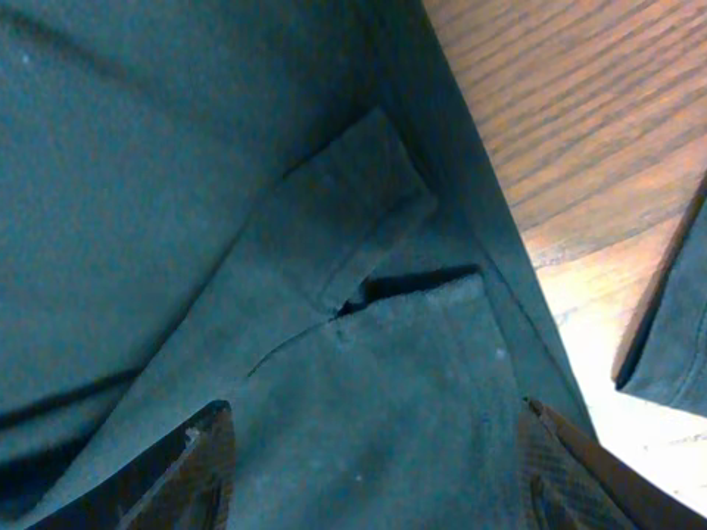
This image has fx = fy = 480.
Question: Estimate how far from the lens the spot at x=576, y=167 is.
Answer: 148 millimeters.

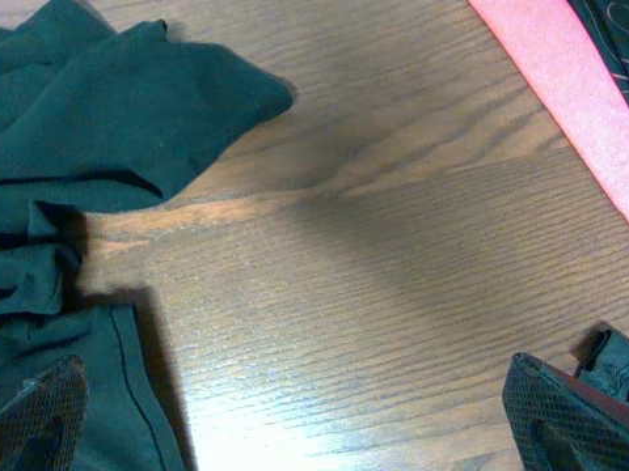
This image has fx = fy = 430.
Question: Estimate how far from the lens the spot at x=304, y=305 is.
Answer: 283 millimeters.

